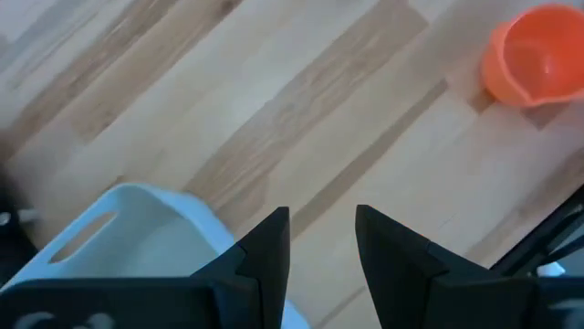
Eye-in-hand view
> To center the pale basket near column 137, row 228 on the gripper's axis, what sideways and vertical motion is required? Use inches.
6.1 inches to the left; 3.5 inches down
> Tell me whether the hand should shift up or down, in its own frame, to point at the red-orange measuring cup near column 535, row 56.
up
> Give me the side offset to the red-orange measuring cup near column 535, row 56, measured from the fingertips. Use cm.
21.1 centimeters to the right
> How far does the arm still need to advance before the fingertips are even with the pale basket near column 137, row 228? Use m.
about 0.138 meters
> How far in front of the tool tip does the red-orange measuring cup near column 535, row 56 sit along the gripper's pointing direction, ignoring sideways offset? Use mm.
about 192 millimeters
